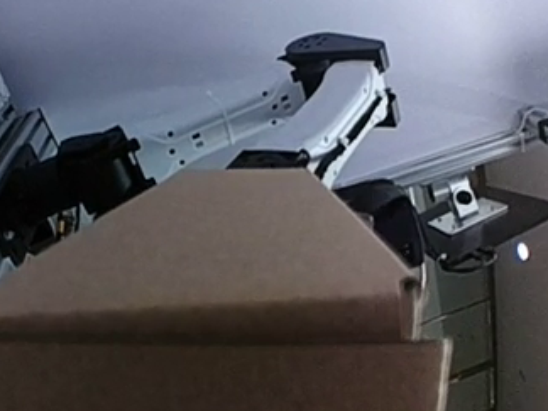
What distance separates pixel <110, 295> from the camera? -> 58 mm
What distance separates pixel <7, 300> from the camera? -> 58 mm
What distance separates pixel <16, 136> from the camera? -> 650 mm
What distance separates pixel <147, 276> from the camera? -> 65 mm
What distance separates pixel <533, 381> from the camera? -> 4199 mm
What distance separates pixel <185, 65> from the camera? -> 769 mm
